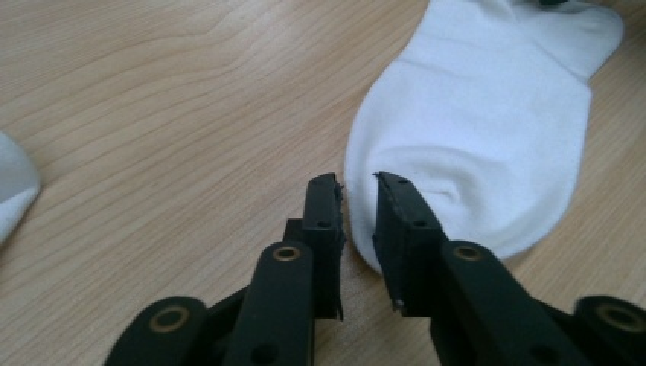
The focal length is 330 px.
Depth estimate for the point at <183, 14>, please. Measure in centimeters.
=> 16
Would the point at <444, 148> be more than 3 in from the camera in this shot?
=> yes
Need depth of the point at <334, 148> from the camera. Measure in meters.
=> 0.13
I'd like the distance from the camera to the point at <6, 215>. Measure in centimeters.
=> 11
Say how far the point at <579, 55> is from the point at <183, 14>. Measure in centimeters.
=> 19
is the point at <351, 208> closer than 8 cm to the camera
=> no
